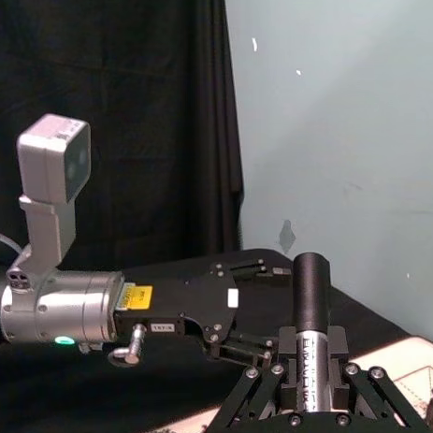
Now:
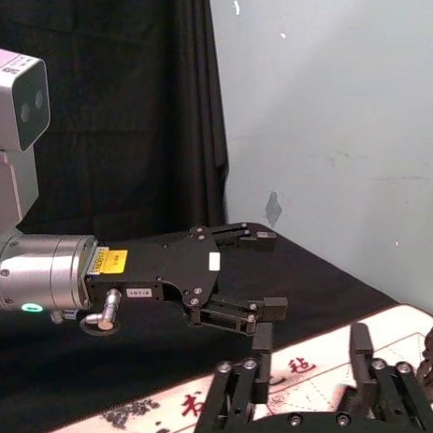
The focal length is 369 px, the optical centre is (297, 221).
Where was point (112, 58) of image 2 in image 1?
[137, 91]
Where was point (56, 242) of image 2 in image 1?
[89, 279]
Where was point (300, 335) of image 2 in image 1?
hidden
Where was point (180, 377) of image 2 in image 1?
[197, 407]
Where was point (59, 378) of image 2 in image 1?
[82, 405]
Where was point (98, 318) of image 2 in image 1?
[125, 352]
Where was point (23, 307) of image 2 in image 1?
[57, 339]
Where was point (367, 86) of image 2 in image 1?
[378, 123]
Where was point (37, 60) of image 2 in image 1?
[83, 123]
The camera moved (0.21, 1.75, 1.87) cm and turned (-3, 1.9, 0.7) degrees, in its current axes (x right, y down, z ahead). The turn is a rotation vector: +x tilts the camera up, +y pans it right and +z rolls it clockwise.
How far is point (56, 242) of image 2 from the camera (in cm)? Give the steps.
In image 1: (89, 279)
Lens distortion: small
Corrected for the turn = (89, 279) rotated by (3, -1.9, -0.7) degrees = (75, 263)
Parallax in y = 263 − 242 = 21 px
Pixels from centre = 263 − 221 = 42 px
Depth = (focal length × move down − pixels from centre × move ahead) ÷ parallax = (369 × 1.75 − 42 × 1.87) ÷ 21 = (645.75 − 78.54) ÷ 21 = 567.21 ÷ 21 = 27.0 cm
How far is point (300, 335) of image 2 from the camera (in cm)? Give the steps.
In image 1: hidden, so can't triangulate
Estimated depth ≈ 41.6 cm
